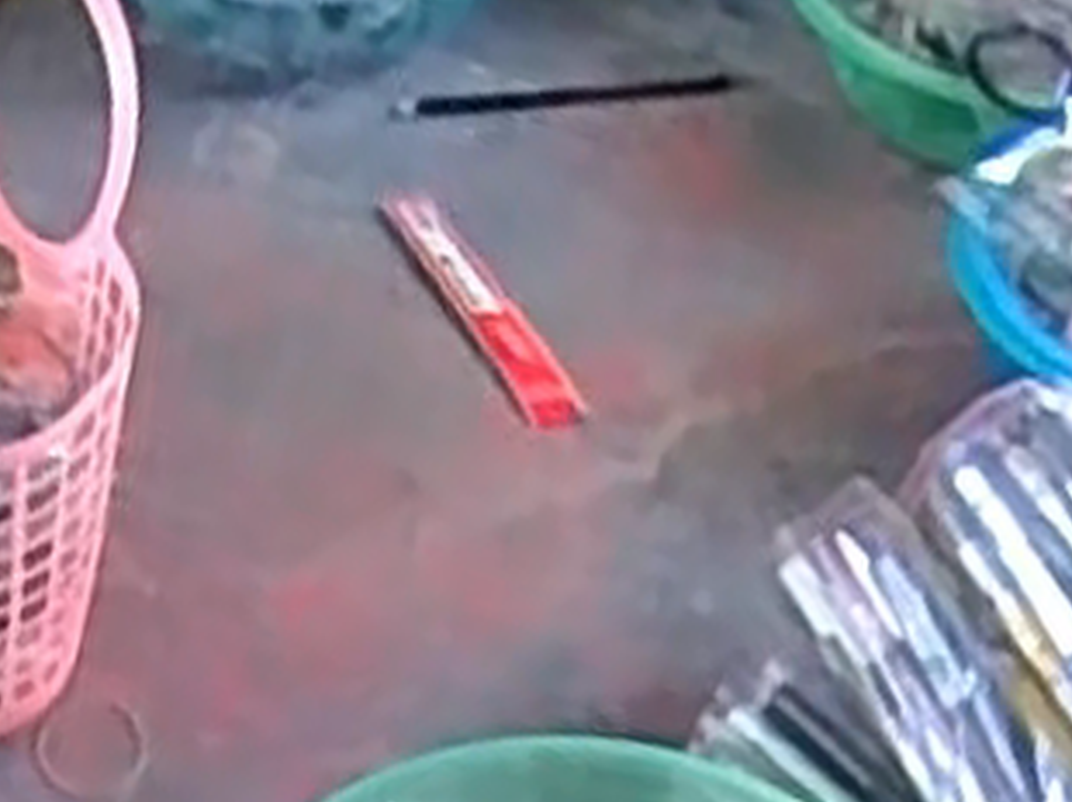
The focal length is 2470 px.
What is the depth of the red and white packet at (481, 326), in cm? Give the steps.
Edge pixels: (401, 194), (568, 426)
True span ~ 12.8 cm
Apparent span = sqrt((568 - 401)**2 + (426 - 194)**2) = 286 px
Depth = focal length * true span / apparent span = 2470 * 12.8 / 286 = 110.5 cm
